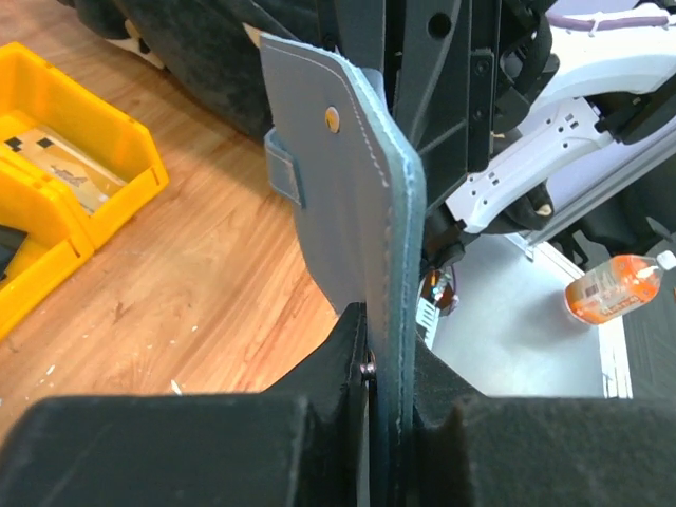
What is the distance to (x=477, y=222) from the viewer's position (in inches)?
21.41

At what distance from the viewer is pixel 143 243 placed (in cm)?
51.1

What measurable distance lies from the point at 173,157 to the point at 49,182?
19.5 cm

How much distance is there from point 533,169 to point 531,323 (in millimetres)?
382

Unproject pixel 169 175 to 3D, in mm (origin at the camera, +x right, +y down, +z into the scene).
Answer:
(-201, -94, 573)

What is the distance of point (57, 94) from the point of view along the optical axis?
487mm

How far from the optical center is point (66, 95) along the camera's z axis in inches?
19.05

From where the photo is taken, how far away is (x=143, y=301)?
1.565ft

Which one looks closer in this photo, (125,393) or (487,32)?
(487,32)

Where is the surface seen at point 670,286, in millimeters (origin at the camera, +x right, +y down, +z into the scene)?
(2629, 263, 3334)

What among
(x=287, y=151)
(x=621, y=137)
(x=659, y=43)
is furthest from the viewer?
(x=621, y=137)

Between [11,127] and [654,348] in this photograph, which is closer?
[11,127]

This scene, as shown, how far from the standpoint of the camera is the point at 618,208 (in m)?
2.248

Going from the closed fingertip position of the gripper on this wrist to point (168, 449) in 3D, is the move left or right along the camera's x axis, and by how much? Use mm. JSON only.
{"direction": "left", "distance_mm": 27}

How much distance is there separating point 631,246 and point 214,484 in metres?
2.566

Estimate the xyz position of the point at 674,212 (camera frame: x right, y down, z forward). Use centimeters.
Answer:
(161.8, -19.7, 202.7)

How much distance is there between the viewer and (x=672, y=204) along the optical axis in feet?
6.697

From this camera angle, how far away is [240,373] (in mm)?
485

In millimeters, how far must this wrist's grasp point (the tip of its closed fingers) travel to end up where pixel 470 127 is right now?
92

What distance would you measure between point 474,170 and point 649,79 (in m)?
0.306

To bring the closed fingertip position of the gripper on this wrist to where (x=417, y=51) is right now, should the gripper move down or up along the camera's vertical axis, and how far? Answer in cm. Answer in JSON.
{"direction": "up", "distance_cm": 8.7}

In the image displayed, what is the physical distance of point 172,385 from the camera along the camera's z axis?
0.448 meters

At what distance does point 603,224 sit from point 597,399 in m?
2.480

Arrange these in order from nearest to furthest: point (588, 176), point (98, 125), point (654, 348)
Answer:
point (98, 125) < point (588, 176) < point (654, 348)

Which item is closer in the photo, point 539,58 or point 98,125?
point 539,58

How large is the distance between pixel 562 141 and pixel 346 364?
18.52 inches

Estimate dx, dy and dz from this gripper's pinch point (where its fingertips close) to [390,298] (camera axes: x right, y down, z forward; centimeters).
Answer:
(-0.5, -1.2, -6.6)
